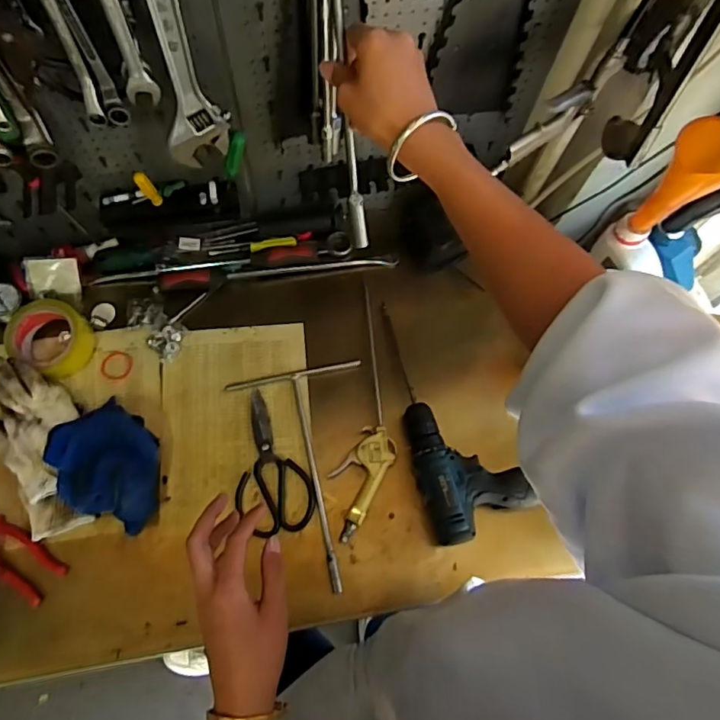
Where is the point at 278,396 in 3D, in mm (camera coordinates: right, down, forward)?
(-118, 54, 747)

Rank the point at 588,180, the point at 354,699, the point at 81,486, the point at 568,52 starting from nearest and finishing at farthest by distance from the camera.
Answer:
the point at 354,699, the point at 81,486, the point at 568,52, the point at 588,180

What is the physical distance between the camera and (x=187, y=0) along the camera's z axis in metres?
0.513

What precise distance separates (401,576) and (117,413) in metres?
0.437

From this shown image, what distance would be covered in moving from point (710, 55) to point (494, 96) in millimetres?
232

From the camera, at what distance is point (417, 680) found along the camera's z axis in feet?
1.403

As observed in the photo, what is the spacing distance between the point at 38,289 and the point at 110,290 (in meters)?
0.102

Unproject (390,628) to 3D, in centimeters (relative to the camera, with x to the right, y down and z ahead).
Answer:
(3.4, 30.1, 58.4)

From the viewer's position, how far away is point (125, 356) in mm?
755

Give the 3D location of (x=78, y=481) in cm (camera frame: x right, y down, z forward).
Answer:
(-34.6, 14.9, 61.9)

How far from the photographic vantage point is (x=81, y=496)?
62.0cm

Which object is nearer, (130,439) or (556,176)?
(130,439)

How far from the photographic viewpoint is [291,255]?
2.626 ft

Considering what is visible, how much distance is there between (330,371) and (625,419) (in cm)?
51.9

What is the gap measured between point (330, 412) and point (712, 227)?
85.9cm

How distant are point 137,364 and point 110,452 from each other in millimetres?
164

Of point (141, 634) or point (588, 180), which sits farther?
point (588, 180)

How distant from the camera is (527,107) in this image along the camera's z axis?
72.5 centimetres

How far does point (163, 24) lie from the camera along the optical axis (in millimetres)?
473

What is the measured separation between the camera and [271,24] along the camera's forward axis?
0.556 meters

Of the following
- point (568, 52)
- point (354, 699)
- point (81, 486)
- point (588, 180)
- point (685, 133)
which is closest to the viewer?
point (354, 699)

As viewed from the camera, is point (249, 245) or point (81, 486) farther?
point (249, 245)

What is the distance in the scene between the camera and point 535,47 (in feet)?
2.144
